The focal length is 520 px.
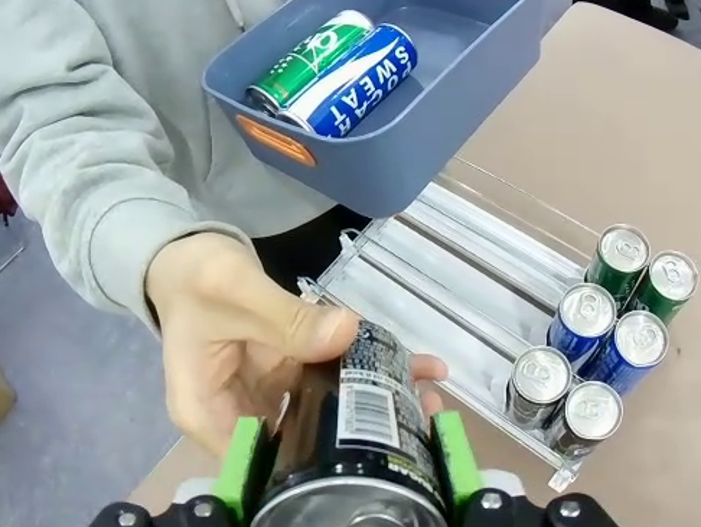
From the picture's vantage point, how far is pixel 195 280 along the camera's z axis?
216 millimetres

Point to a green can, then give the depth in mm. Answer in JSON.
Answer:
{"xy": [307, 61], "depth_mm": 420}

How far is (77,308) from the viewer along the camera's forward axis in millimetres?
1851

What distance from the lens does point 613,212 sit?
61.3 centimetres

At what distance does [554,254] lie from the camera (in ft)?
1.967

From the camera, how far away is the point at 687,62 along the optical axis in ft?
2.356

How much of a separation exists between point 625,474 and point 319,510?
498 mm

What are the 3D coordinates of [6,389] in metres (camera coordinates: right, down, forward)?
(-1.320, 0.471, 1.642)

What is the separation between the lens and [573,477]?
451 mm

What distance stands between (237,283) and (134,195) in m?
0.129

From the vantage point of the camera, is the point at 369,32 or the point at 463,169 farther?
the point at 463,169

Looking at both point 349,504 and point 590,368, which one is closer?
point 349,504

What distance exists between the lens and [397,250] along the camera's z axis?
0.645m

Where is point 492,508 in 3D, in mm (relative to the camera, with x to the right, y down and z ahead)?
(30, 51, 98)

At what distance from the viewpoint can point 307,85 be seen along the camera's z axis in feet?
1.341

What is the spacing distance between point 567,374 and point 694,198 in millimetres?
386

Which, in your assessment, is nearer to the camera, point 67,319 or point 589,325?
point 589,325

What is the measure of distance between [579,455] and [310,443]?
16.53 inches

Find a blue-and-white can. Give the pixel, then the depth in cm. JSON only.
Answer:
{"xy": [359, 81], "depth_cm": 40.2}
